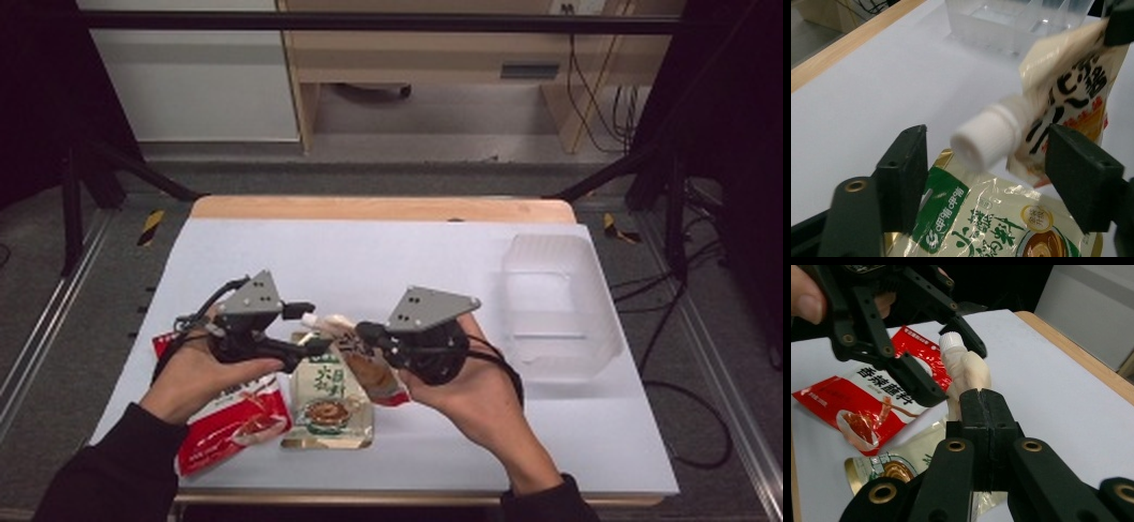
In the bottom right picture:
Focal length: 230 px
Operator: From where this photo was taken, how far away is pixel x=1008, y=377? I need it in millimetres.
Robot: 415
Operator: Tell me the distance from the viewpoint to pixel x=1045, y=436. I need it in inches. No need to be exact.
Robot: 13
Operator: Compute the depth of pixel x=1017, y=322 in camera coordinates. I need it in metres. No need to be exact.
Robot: 0.56
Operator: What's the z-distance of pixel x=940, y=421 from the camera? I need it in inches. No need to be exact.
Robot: 13
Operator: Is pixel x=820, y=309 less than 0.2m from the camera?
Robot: Yes.
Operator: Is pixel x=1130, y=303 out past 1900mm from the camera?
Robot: No.
